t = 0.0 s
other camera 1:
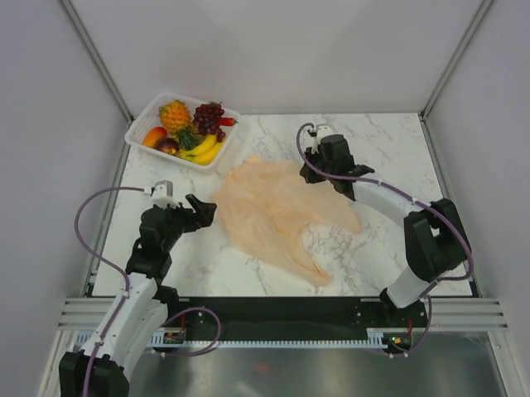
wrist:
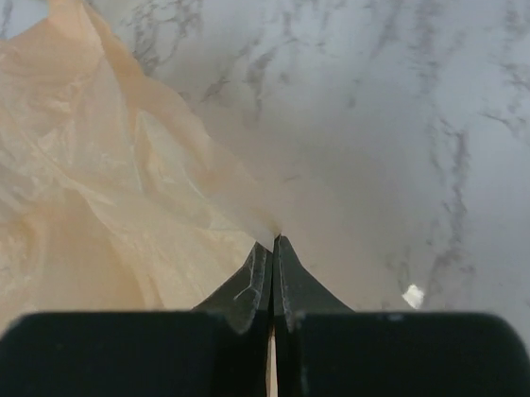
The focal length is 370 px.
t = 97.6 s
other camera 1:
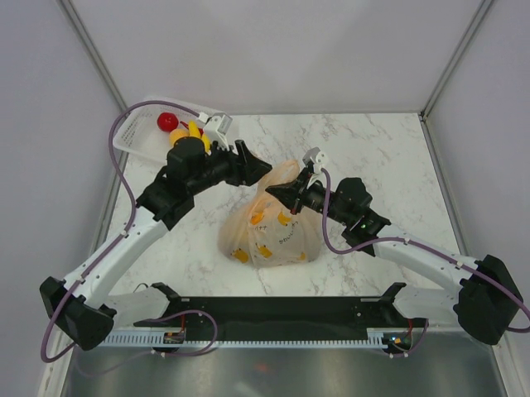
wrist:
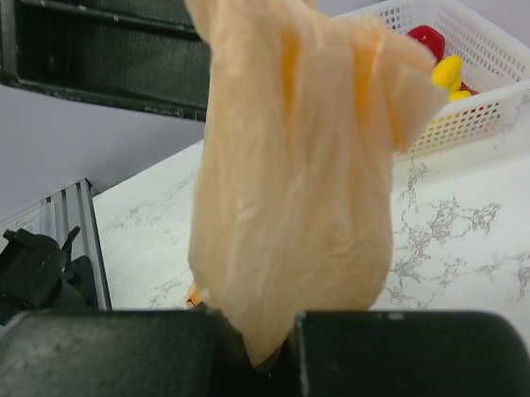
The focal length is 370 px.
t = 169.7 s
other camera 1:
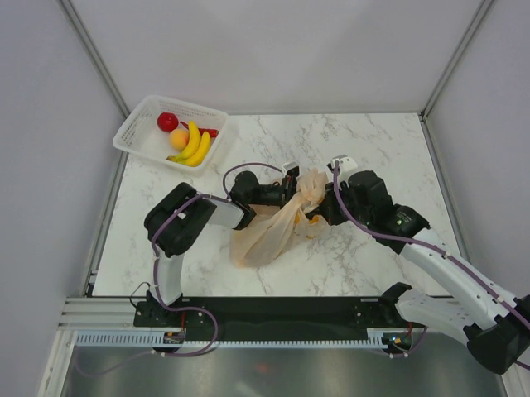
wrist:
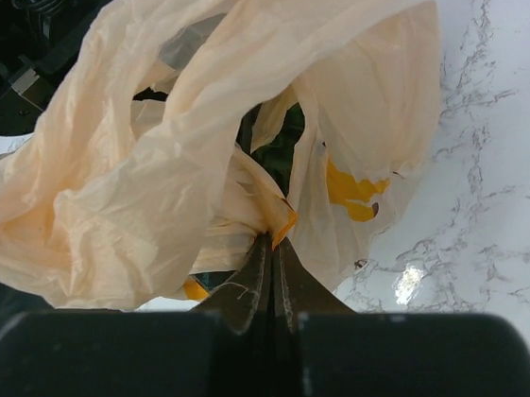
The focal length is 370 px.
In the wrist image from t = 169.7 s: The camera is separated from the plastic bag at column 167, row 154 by 97 mm.
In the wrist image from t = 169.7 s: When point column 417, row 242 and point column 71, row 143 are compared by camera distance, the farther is point column 417, row 242.
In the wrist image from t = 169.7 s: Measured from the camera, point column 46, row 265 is 124 mm away.
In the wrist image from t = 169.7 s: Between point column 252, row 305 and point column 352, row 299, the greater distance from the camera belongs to point column 352, row 299.
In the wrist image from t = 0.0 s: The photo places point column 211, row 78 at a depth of 281 mm.
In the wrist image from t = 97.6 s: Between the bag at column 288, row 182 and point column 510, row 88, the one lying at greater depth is point column 510, row 88.
